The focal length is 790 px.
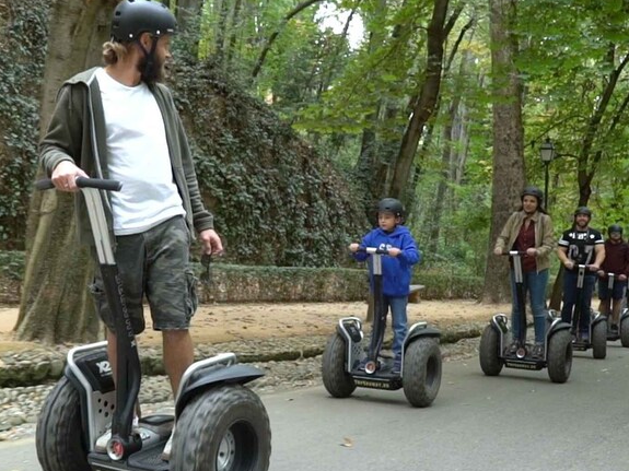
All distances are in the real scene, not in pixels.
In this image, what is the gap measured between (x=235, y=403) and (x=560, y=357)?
22.1 ft

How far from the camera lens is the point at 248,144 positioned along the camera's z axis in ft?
74.0

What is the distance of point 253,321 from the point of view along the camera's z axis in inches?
545

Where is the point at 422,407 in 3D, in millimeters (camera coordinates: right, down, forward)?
(961, 1539, 7184)

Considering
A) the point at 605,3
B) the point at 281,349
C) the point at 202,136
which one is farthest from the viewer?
the point at 202,136

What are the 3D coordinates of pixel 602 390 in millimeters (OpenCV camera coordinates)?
(3138, 1711, 9023)

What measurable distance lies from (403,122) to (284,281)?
574 cm

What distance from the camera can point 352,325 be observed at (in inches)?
292

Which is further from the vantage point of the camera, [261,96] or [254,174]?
[261,96]

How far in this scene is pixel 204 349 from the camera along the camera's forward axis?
9.30 m

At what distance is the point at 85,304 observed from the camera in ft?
27.2

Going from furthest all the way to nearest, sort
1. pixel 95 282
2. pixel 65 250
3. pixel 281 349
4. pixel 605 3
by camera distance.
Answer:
pixel 605 3
pixel 281 349
pixel 65 250
pixel 95 282

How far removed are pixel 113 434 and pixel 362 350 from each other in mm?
4264

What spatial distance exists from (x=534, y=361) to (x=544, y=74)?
6.83 meters

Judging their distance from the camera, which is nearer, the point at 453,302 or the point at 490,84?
the point at 490,84

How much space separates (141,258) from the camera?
3.60 metres

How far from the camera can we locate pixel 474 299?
28700mm

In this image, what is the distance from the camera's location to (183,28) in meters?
21.4

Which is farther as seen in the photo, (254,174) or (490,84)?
(254,174)

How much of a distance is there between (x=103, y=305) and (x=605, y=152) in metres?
19.2

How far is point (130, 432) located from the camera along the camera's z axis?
356 cm

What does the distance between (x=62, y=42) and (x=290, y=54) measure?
21192mm

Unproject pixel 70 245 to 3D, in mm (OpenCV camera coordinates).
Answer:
(-2575, 101, 8170)
